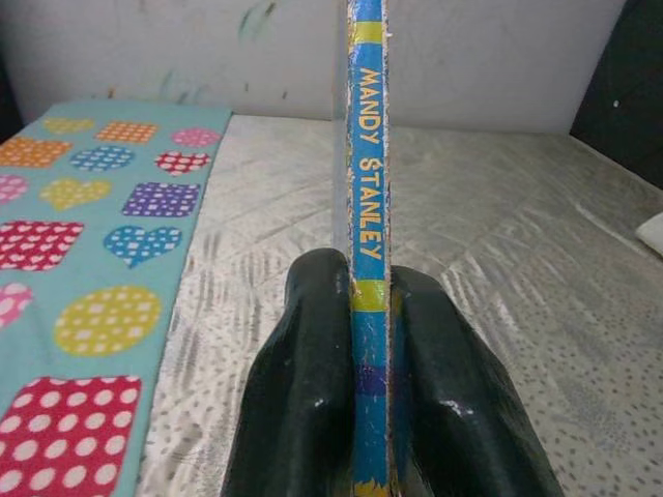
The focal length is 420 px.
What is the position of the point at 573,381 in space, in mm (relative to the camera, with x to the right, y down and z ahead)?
(315, 175, 559)

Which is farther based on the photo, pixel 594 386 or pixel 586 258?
pixel 586 258

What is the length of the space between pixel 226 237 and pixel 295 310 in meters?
0.706

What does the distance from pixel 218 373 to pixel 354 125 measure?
48.9 cm

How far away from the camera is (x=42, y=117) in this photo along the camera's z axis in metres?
1.070

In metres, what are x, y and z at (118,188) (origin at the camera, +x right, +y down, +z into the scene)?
(-0.438, -0.122, 0.852)

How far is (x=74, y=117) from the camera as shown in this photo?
3.595 ft

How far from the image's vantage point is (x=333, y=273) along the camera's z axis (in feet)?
0.266

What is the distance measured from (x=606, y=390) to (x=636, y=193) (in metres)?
0.803

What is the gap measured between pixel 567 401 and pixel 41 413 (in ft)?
1.998

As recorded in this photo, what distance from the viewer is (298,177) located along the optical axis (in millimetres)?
988

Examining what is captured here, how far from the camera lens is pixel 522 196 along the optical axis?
103.8cm

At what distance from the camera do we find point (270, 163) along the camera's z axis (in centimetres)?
103.7

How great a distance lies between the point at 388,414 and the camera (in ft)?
0.226

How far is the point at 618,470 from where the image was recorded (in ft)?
1.513

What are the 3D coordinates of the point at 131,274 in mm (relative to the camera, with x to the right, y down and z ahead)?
(-312, 39, 645)

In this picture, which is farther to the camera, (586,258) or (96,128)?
(96,128)

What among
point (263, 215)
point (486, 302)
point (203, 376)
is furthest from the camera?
point (263, 215)

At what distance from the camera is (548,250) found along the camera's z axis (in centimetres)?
83.8

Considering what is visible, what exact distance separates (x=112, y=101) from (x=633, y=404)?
1378 mm

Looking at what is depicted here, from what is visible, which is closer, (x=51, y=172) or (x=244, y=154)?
(x=51, y=172)

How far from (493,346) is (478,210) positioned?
0.421 meters

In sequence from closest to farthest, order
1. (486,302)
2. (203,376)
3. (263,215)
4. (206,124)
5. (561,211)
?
(203,376)
(486,302)
(263,215)
(561,211)
(206,124)
